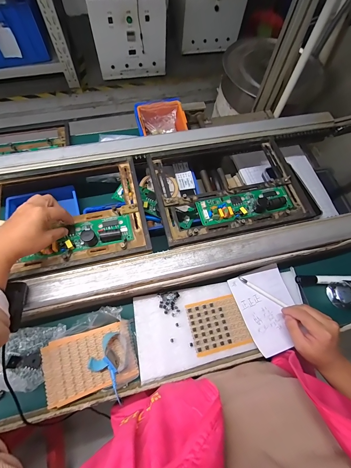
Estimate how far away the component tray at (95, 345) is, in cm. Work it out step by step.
Endpoints: (43, 378), (134, 350)
Actual size ≈ 14.9 cm
Size in pixels = sqrt((134 - 43)^2 + (378 - 350)^2) = 95 px
Focal length ≈ 230 px
Distance from the camera = focal length * actual size / size in pixels = 230 * 14.9 / 95 = 36.1 cm
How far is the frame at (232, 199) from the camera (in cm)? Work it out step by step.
Endpoints: (157, 205), (299, 177)
Actual size ≈ 29.7 cm
Size in pixels = sqrt((299 - 157)^2 + (205 - 177)^2) = 145 px
Distance from the camera = focal length * actual size / size in pixels = 230 * 29.7 / 145 = 47.1 cm
